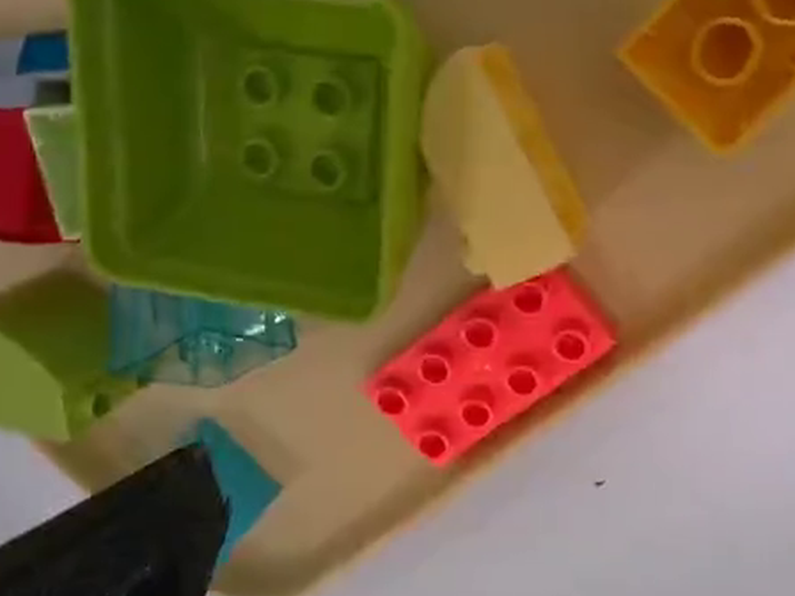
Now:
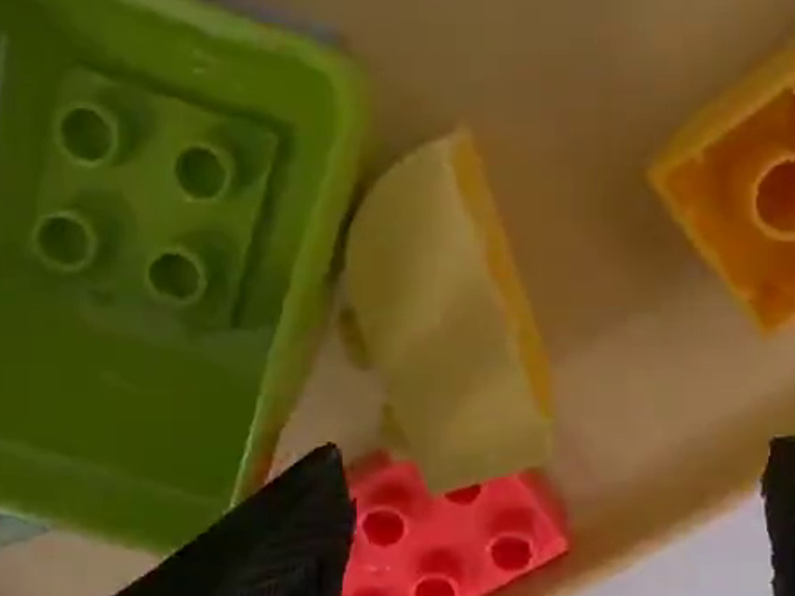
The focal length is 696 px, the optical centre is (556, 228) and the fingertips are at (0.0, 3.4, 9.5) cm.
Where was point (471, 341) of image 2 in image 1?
[511, 185]
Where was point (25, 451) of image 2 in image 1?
[252, 275]
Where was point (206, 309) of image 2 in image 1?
[349, 190]
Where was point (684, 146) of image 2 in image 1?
[639, 26]
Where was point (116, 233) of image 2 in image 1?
[286, 148]
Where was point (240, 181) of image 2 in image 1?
[356, 100]
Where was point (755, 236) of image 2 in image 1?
[703, 85]
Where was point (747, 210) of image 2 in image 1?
[693, 66]
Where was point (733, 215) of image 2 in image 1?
[687, 73]
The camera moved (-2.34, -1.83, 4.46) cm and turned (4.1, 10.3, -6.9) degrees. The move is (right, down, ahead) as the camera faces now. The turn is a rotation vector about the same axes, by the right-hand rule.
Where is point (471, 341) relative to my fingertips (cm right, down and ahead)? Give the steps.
Match in image 1: (511, 185)
Lens distortion: small
With the camera's turn undone = (511, 185) rotated by (-4.1, -10.3, 6.9) degrees = (386, 221)
Disparity in y = 221 - 341 = -120 px
Pixels from centre = 221 - 228 = -7 px
Depth = (focal length · move down - pixels from centre · move ahead) / disparity = (696 · (-1.83) - (-7) · 4.46) / (-120) = (-1273.68 - (-31.22)) / (-120) = -1242.46 / (-120) = 10.4 cm
Right of the camera = (x - centre x) · depth / focal length = (471 - 556) · 10.4 / 696 = -1.3 cm
Down from the camera = (y - centre y) · depth / focal length = (341 - 228) · 10.4 / 696 = 1.7 cm
From the fingertips = (right, down, depth) - fingertips = (-1.3, 1.7, 10.4) - (0.0, 3.4, 9.5) = (-1.3, -1.7, 0.9) cm
Between the fingers? no
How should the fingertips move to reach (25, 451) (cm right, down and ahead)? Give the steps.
Match in image 1: (252, 275)
Lens distortion: small
With the camera's turn undone = (252, 275) rotated by (-4.1, -10.3, 6.9) degrees = (79, 284)
Disparity in y = 284 - 451 = -167 px
Pixels from centre = 284 - 228 = 56 px
Depth = (focal length · move down - pixels from centre · move ahead) / disparity = (696 · (-1.83) - 56 · 4.46) / (-167) = (-1273.68 - 249.76) / (-167) = -1523.44 / (-167) = 9.1 cm
Right of the camera = (x - centre x) · depth / focal length = (25 - 556) · 9.1 / 696 = -6.9 cm
Down from the camera = (y - centre y) · depth / focal length = (451 - 228) · 9.1 / 696 = 2.9 cm
From the fingertips = (right, down, depth) - fingertips = (-6.9, 2.9, 9.1) - (0.0, 3.4, 9.5) = (-6.9, -0.5, -0.4) cm
Between the fingers? no
